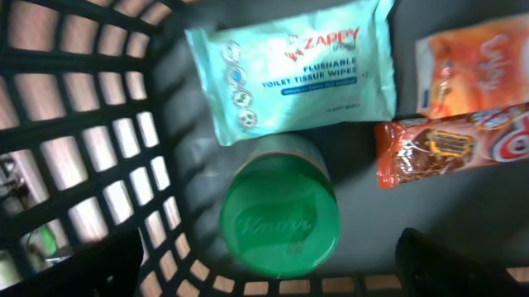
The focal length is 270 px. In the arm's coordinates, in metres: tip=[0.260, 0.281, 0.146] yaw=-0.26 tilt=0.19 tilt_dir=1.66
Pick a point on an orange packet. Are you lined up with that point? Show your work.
Orange packet: at (475, 69)
Spot straight below the gripper: (270, 190)
Gap right in the picture: about 0.120 m
Gap up in the picture: about 0.062 m
Picture right, in the arm's axes = (cos(yaw), sin(yaw)) = (cos(-0.26), sin(-0.26)) = (0.966, -0.257)
Picture up, in the arm's axes = (-sin(yaw), cos(yaw)) = (0.257, 0.966)
Move = gap right * picture right + gap up * picture up = 0.120 * (0.966, -0.257) + 0.062 * (0.257, 0.966) = (0.132, 0.029) m
New position = tip + move = (0.260, 0.281) + (0.132, 0.029) = (0.392, 0.310) m
Length of the move = sqrt(0.132^2 + 0.029^2) = 0.135 m
Lined up (within 0.02 m)? 0.135 >= 0.02, so no
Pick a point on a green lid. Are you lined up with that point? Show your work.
Green lid: at (280, 218)
Spot straight below the gripper: (270, 190)
Gap right in the picture: about 0.005 m
Gap up in the picture: about -0.016 m
Picture right, in the arm's axes = (cos(yaw), sin(yaw)) = (cos(-0.26), sin(-0.26)) = (0.966, -0.257)
Picture up, in the arm's axes = (-sin(yaw), cos(yaw)) = (0.257, 0.966)
Move = gap right * picture right + gap up * picture up = 0.005 * (0.966, -0.257) + (-0.016) * (0.257, 0.966) = (0.001, -0.017) m
New position = tip + move = (0.260, 0.281) + (0.001, -0.017) = (0.261, 0.264) m
Length of the move = sqrt(0.001^2 + (-0.017)^2) = 0.017 m
Lined up (within 0.02 m)? 0.017 < 0.02, so yes
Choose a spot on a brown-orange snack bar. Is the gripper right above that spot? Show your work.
Brown-orange snack bar: at (446, 148)
Spot straight below the gripper: (270, 190)
Gap right in the picture: about 0.121 m
Gap up in the picture: about 0.008 m
Picture right, in the arm's axes = (cos(yaw), sin(yaw)) = (cos(-0.26), sin(-0.26)) = (0.966, -0.257)
Picture up, in the arm's axes = (-sin(yaw), cos(yaw)) = (0.257, 0.966)
Move = gap right * picture right + gap up * picture up = 0.121 * (0.966, -0.257) + 0.008 * (0.257, 0.966) = (0.119, -0.023) m
New position = tip + move = (0.260, 0.281) + (0.119, -0.023) = (0.379, 0.258) m
Length of the move = sqrt(0.119^2 + (-0.023)^2) = 0.121 m
Lined up (within 0.02 m)? 0.121 >= 0.02, so no
